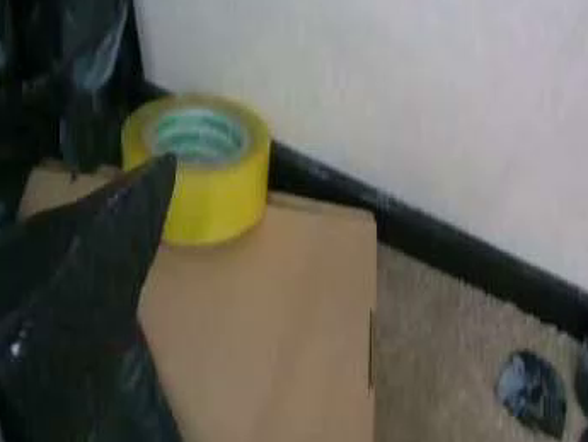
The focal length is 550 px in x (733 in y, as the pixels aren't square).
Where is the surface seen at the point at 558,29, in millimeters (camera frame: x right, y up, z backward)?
(172, 93, -339)

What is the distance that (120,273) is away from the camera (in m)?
0.106

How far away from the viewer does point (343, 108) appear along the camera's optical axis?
0.460 m

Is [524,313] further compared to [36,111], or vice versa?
[524,313]

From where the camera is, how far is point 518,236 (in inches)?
18.42

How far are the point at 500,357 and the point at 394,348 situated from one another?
0.329 ft

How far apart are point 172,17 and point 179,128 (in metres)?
0.071

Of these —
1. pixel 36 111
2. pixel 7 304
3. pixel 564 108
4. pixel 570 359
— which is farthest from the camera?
pixel 570 359

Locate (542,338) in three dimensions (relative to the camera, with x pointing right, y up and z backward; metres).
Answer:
(0.239, -0.084, -0.513)

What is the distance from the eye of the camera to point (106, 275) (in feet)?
0.331

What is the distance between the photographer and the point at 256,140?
1.544ft

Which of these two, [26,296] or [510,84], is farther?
[510,84]

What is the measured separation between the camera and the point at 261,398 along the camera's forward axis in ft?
1.377

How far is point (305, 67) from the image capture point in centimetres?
45.0

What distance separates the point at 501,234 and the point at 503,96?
4.73 inches

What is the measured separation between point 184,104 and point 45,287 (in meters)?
0.425

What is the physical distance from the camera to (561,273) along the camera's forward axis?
47.4 cm

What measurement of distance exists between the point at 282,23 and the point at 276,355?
194 millimetres

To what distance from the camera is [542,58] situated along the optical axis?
0.355 metres

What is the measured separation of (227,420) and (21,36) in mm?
250

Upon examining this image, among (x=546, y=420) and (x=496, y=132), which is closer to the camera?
(x=496, y=132)

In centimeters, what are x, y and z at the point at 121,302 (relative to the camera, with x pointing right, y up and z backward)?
(-3.1, -1.1, -10.7)

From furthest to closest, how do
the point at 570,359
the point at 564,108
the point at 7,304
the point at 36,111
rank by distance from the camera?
1. the point at 570,359
2. the point at 36,111
3. the point at 564,108
4. the point at 7,304
